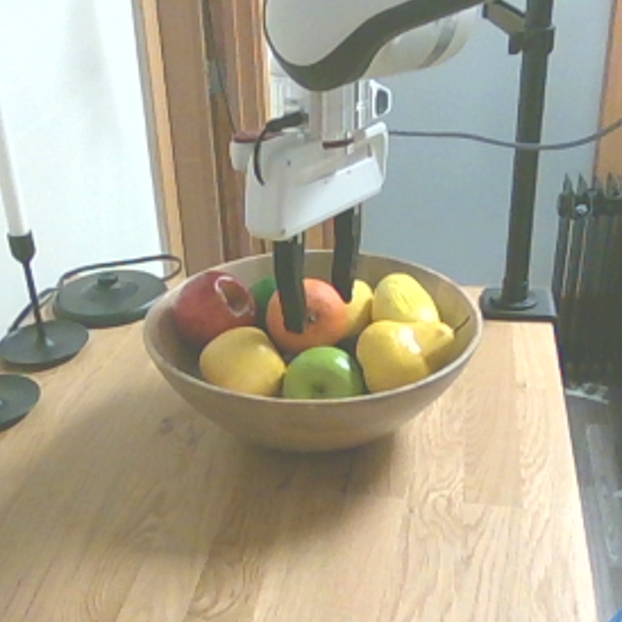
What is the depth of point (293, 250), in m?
0.775
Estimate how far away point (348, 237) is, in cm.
85.7
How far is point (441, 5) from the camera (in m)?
0.551
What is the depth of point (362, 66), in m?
0.610
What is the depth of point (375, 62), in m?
0.619
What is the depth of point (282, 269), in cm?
79.3
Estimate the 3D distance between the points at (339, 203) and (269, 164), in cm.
11.3
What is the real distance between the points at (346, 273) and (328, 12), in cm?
32.1
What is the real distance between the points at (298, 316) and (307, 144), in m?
0.157
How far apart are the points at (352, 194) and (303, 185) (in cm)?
9.3
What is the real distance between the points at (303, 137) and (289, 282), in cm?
12.7
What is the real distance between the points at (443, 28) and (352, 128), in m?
0.124
